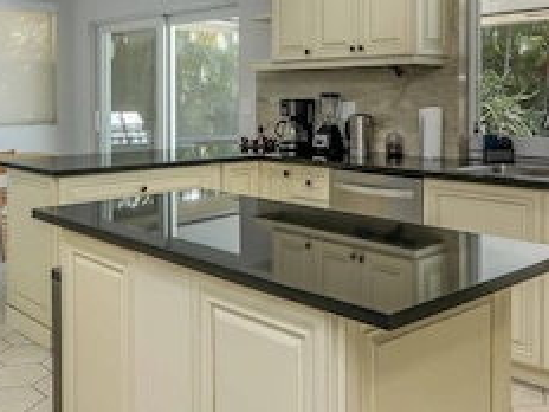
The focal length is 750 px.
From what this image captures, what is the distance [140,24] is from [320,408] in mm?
5640

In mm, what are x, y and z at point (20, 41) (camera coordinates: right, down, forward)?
(-2447, -1594, 7104)

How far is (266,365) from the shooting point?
1627 mm

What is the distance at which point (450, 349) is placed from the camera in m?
1.70

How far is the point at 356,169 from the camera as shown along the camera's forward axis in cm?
396

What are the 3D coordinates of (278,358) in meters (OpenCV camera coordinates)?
(0.01, 0.31, 1.60)

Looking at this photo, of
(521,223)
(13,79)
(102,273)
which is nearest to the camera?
(102,273)

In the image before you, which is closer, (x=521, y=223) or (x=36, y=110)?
(x=521, y=223)

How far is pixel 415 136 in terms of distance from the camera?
4.35 meters

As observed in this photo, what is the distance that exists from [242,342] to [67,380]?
35.1 inches

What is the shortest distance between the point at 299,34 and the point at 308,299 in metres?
3.30

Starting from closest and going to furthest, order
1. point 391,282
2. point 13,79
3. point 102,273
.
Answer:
point 391,282 → point 102,273 → point 13,79

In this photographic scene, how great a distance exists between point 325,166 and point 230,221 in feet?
6.65

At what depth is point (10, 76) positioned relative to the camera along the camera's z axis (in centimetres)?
709

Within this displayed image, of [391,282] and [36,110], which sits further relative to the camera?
[36,110]

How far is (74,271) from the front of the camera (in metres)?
2.24

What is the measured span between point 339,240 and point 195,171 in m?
2.51

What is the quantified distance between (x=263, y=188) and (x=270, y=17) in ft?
3.93

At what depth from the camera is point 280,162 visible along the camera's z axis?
439 cm

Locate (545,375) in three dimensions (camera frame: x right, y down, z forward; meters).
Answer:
(1.17, 0.72, 3.33)

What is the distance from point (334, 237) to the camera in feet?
6.28

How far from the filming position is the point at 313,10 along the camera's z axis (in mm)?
4365
